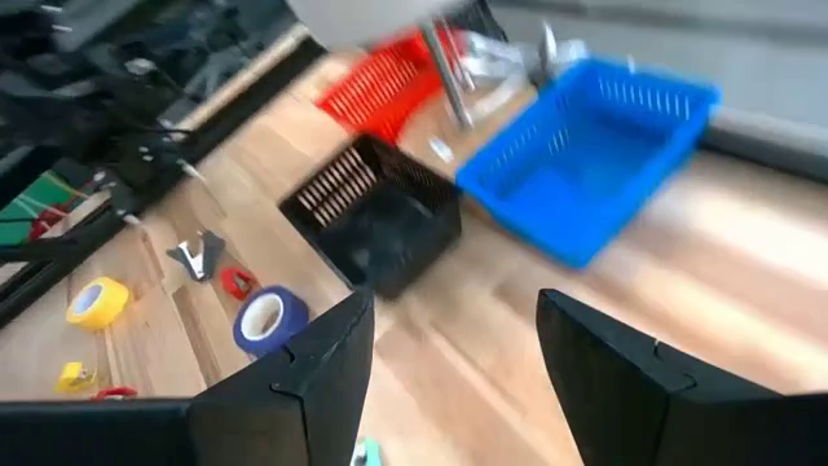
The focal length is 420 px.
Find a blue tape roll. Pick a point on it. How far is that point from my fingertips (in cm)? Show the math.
Where the fingertips would meet: pixel (462, 305), depth ≈ 10.9 cm
Blue tape roll: pixel (272, 319), depth ≈ 36.7 cm
Ahead = object depth - fingertip depth = 36.7 - 10.9 = 25.8 cm
Right of the fingertips ≈ -14.2 cm
Down from the fingertips ≈ 5.6 cm
Straight-line distance = √(ahead² + right² + down²) = √(25.8² + (-14.2)² + 5.6²) = 30.0 cm
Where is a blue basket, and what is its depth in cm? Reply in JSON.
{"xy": [567, 172], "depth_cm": 34.0}
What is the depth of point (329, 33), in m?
0.253
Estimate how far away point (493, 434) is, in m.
0.255
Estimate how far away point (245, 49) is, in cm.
322.4
